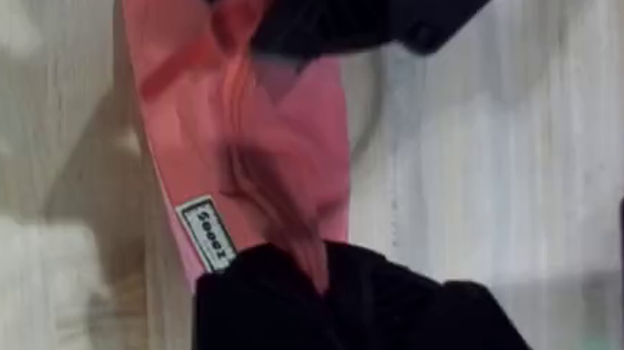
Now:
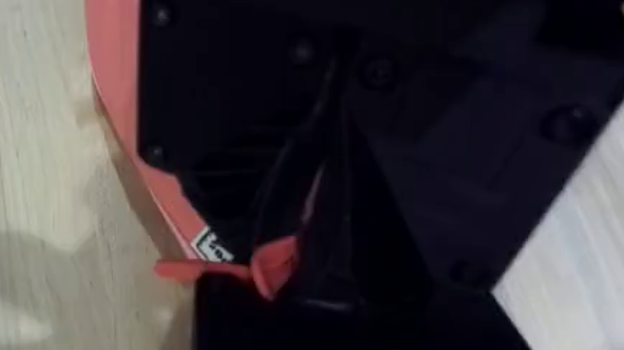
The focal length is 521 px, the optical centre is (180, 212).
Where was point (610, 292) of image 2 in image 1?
[519, 234]
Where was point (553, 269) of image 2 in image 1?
[480, 205]
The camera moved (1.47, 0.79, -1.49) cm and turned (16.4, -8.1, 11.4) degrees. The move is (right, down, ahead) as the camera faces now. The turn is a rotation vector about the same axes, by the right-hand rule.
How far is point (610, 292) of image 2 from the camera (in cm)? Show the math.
Match in image 1: (519, 234)
Lens distortion: small
With the camera's turn undone = (519, 234) rotated by (-16.4, 8.1, -11.4) degrees = (665, 312)
Shift in x = 665 - 610 = 55 px
Pixels from centre = 665 - 180 = 485 px
Depth = (focal length * move right - pixels from centre * move ahead) / shift = (521 * 1.47 - 485 * (-1.49)) / 55 = (765.87 - (-722.65)) / 55 = 1488.52 / 55 = 27.1 cm
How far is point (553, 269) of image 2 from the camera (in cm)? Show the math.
Match in image 1: (480, 205)
Lens distortion: small
With the camera's turn undone = (480, 205) rotated by (-16.4, 8.1, -11.4) degrees = (603, 288)
Shift in x = 603 - 553 = 50 px
Pixels from centre = 603 - 180 = 423 px
Depth = (focal length * move right - pixels from centre * move ahead) / shift = (521 * 1.47 - 423 * (-1.49)) / 50 = (765.87 - (-630.27)) / 50 = 1396.14 / 50 = 27.9 cm
